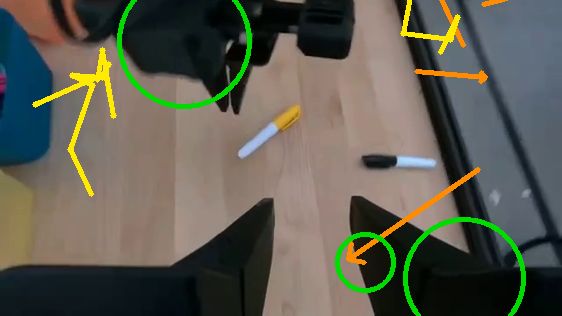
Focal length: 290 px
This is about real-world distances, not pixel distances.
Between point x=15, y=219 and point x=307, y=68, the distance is 13in.
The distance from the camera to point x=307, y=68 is 14in.
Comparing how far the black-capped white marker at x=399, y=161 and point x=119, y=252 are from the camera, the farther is the black-capped white marker at x=399, y=161.
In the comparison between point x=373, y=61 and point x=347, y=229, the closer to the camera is point x=347, y=229.
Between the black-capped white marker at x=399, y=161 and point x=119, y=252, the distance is 12in.
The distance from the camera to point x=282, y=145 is 12in.
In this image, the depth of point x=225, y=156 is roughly 12in.
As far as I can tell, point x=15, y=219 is 10in from the camera.
